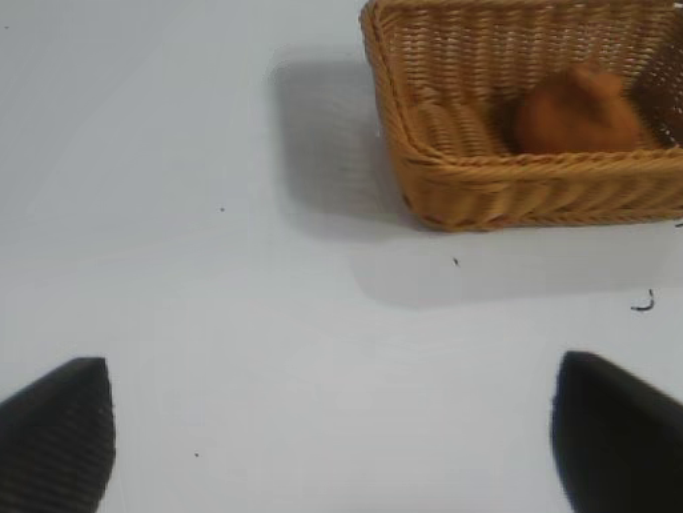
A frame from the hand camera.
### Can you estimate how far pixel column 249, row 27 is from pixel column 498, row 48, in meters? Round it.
Roughly 0.23 m.

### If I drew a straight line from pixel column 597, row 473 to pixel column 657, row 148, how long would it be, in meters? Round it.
Roughly 0.49 m.

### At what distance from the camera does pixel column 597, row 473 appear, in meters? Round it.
Roughly 0.11 m.

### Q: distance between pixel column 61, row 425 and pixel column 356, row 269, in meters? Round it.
Roughly 0.35 m.

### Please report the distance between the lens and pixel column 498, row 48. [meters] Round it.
Roughly 0.53 m.

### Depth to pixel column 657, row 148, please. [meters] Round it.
Roughly 0.53 m.

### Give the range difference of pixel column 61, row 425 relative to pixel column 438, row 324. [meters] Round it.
Roughly -0.33 m.

